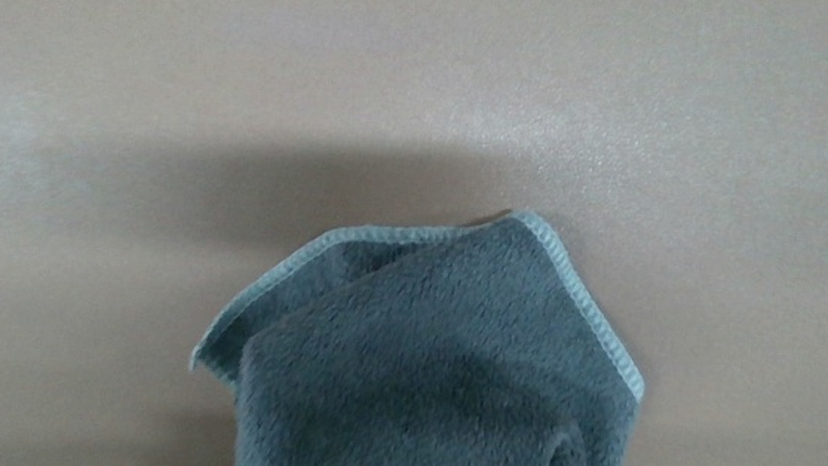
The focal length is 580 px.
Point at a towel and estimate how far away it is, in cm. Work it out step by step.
Location: (417, 437)
Opposite edges: (236, 459), (632, 425)
Size in pixels = √((632 - 236)² + (459 - 425)²) = 397 px
Actual size ≈ 12.5 cm
Distance from the camera = focal length · actual size / size in pixels = 580 · 12.5 / 397 = 18.3 cm
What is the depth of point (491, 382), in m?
0.176
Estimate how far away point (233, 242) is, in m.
0.193
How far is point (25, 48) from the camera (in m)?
0.185
